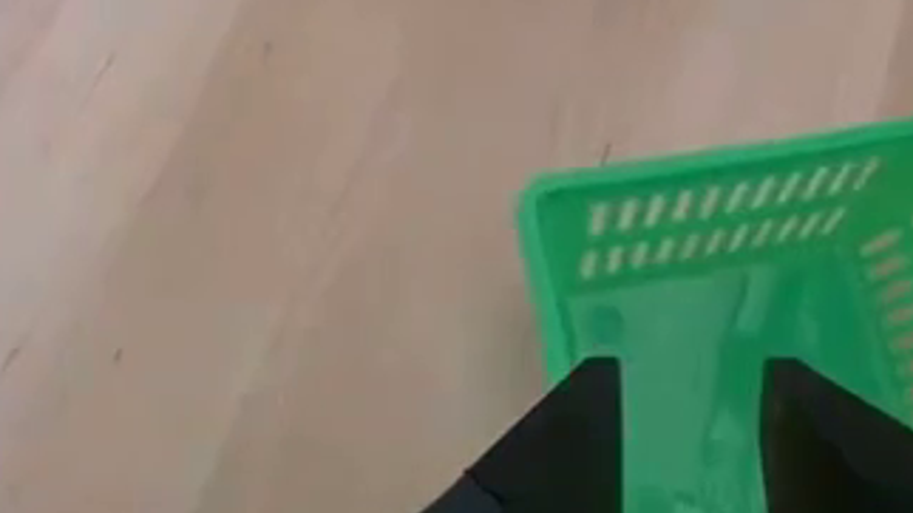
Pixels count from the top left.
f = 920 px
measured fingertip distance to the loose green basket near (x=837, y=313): 16 cm.
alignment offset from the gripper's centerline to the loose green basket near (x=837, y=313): Right 6 cm, then down 5 cm.
